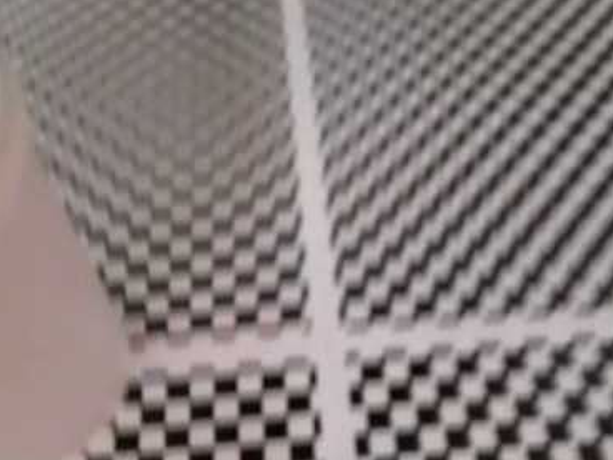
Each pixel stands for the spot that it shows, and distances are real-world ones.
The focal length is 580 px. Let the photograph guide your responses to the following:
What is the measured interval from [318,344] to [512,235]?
0.070 metres

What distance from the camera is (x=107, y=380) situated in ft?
0.473

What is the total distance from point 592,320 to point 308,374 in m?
0.084

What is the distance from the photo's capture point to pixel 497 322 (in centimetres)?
16.6

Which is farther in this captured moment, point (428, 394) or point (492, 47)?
point (492, 47)

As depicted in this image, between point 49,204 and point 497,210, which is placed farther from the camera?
point 497,210

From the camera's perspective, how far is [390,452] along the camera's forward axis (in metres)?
0.148

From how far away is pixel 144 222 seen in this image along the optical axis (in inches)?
7.35

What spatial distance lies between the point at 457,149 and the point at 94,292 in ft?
0.415

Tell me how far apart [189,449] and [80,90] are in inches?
5.28

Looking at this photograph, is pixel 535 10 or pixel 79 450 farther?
pixel 535 10

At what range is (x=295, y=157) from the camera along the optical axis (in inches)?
7.81

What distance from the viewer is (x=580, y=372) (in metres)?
0.158

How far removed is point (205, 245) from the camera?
7.16 inches

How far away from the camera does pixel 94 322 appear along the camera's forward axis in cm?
13.1

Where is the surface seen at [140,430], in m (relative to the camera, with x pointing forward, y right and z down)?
(0.152, -0.045, 0.054)

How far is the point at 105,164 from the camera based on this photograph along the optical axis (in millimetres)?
198

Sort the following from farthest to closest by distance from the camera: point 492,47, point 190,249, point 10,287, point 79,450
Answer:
1. point 492,47
2. point 190,249
3. point 79,450
4. point 10,287

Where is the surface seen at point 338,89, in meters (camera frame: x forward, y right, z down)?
(0.213, 0.012, -0.050)

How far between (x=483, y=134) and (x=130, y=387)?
140 millimetres

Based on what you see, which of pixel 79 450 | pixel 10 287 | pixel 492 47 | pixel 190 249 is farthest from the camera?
pixel 492 47

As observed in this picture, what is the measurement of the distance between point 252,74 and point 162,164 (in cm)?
4.8

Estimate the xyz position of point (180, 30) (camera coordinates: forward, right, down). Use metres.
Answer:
(0.228, -0.047, -0.074)
